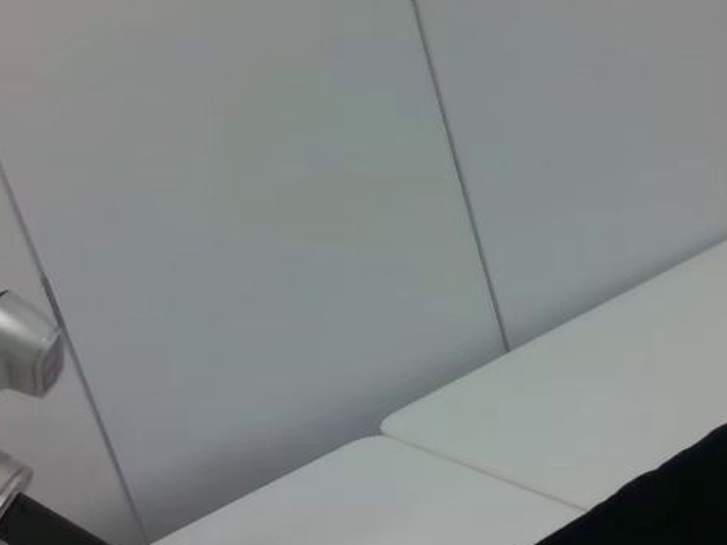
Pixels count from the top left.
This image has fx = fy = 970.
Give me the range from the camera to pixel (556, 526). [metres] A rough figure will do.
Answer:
0.63 metres
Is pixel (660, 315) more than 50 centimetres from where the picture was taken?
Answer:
yep
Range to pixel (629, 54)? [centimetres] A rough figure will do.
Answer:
101 centimetres
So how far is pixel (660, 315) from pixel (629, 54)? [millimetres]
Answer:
276 millimetres
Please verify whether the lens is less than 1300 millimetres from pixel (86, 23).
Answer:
yep
